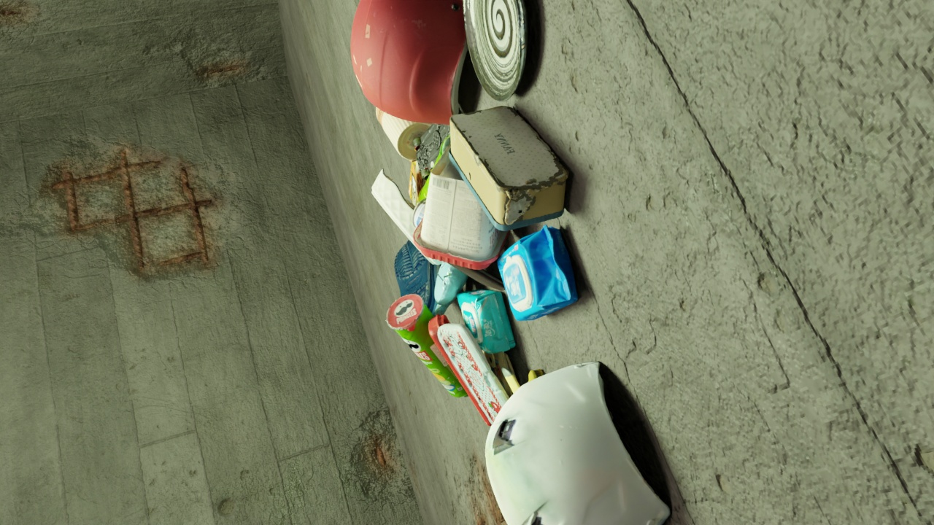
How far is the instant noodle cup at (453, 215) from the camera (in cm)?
85.8
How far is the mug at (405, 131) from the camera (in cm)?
116.4
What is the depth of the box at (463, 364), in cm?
106.3
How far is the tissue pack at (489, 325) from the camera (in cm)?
106.4
